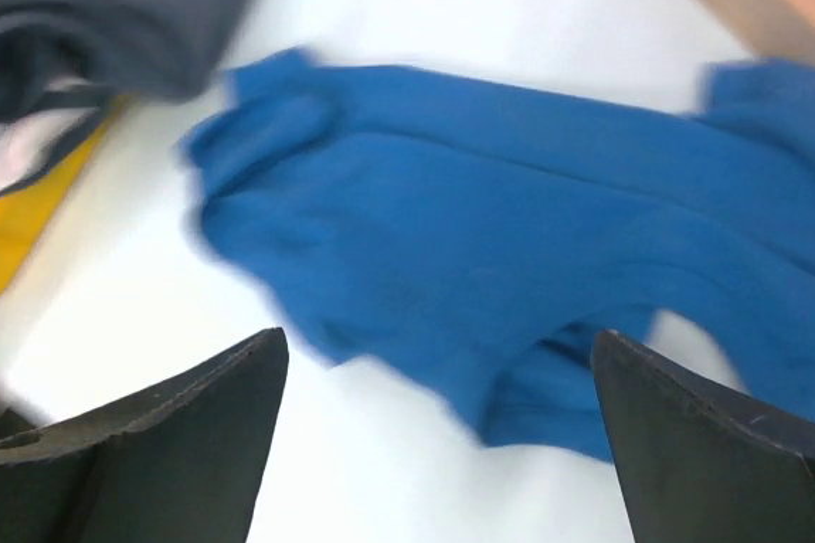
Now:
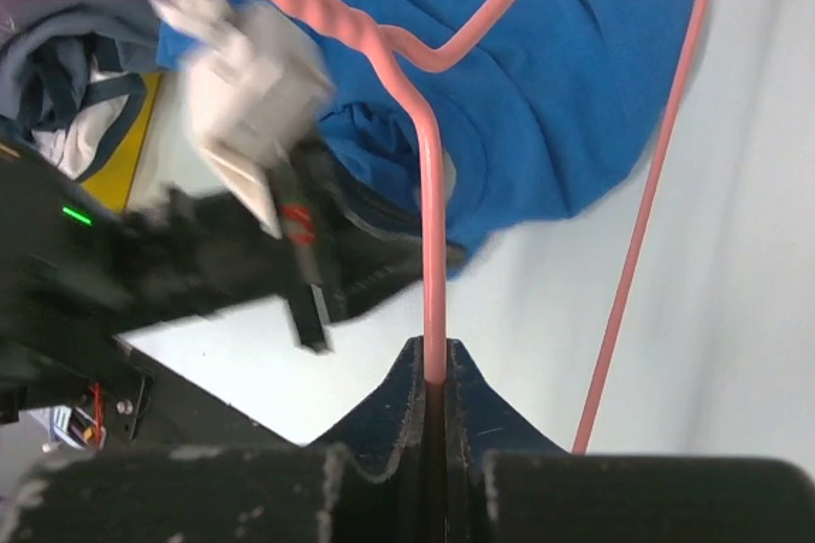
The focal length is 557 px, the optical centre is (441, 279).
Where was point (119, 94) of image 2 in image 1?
[84, 105]
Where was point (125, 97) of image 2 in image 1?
[89, 110]
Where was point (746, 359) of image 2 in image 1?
hidden
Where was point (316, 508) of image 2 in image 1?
on the gripper
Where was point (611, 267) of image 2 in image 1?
hidden
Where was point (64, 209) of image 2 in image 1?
moved
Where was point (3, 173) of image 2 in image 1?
moved
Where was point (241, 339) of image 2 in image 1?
hidden
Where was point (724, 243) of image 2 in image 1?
hidden
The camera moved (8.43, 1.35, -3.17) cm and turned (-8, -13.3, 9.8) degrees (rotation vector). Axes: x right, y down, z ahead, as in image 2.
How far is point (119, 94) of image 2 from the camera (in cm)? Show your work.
In image 1: (84, 105)
Lens distortion: small
Corrected for the turn = (84, 105) rotated by (8, 13.3, -9.8) degrees = (206, 91)
Parallax in x = 206 - 119 = 87 px
Pixels from centre = 206 - 441 = -235 px
Depth = (focal length · move right - pixels from centre · move ahead) / parallax = (557 · 8.43 - (-235) · (-3.17)) / 87 = (4695.51 - 744.95) / 87 = 3950.56 / 87 = 45.4 cm
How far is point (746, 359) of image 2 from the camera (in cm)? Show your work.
In image 1: hidden, so can't triangulate
Depth by eye ≈ 27.4 cm
